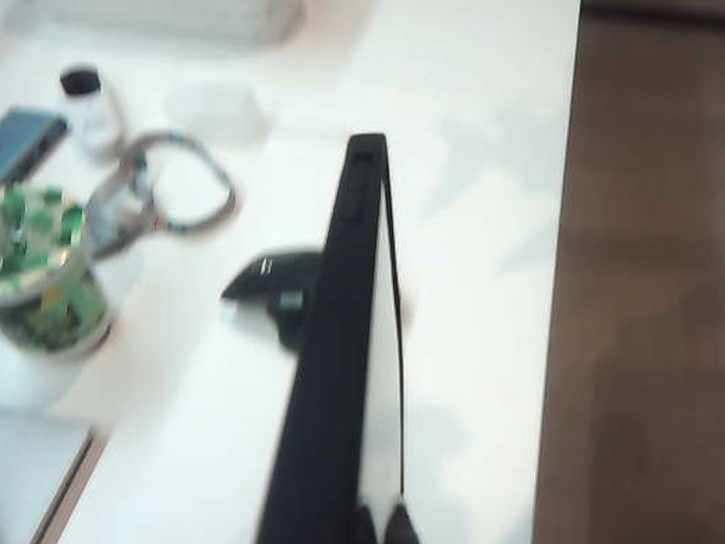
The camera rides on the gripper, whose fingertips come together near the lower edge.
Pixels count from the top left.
From the tips of the fingers, how far is it to the black phone at (345,375)? Answer in cm.
=> 2.7 cm
